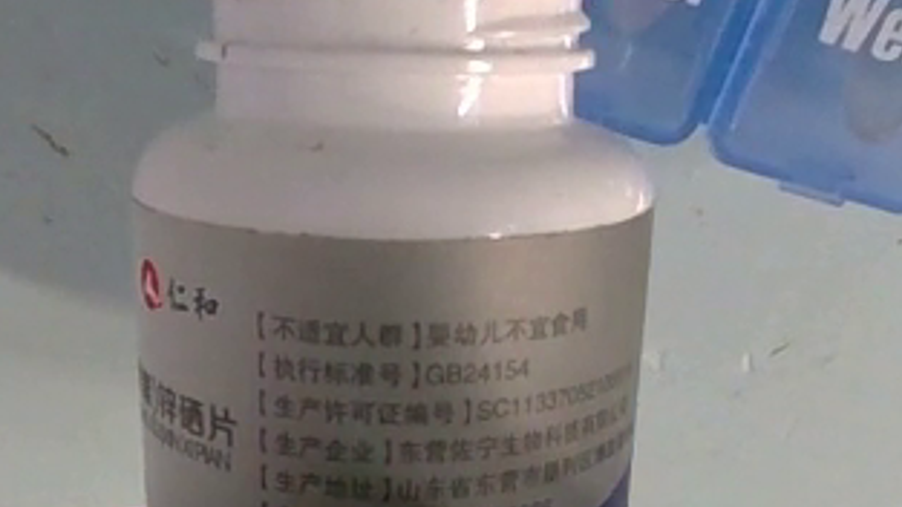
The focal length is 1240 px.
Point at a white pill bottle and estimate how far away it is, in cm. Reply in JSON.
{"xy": [393, 220], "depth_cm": 10.0}
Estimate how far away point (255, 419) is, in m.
0.108
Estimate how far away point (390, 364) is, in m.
0.104
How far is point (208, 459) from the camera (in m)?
0.111
